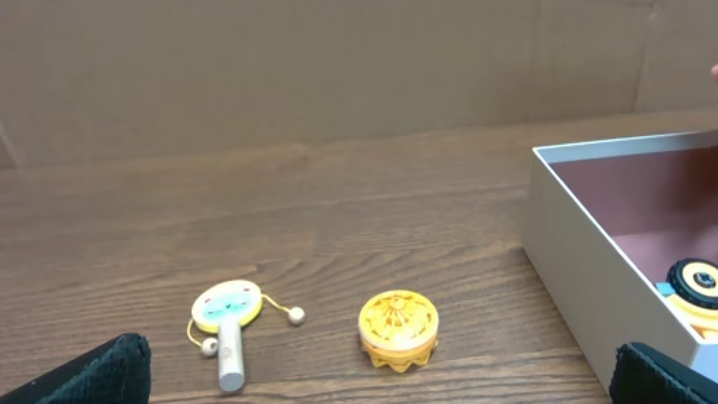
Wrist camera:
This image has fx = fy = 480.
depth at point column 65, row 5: 53 cm.
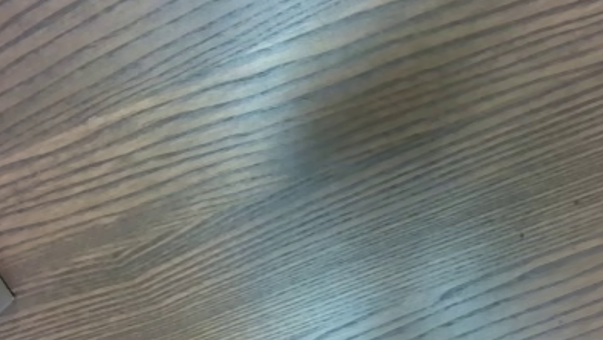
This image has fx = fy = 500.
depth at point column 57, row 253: 29 cm.
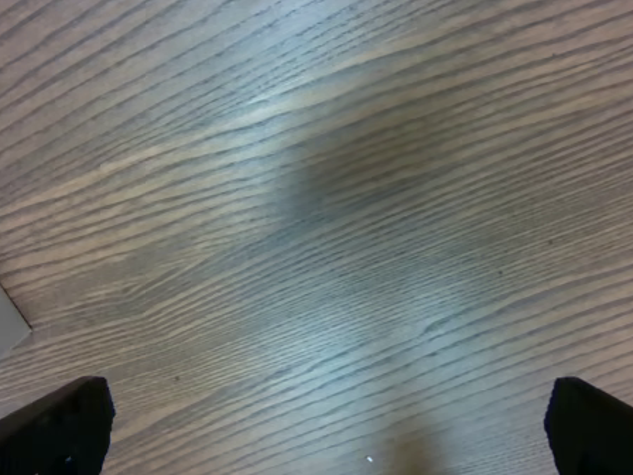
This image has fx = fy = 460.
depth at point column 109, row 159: 26 cm.
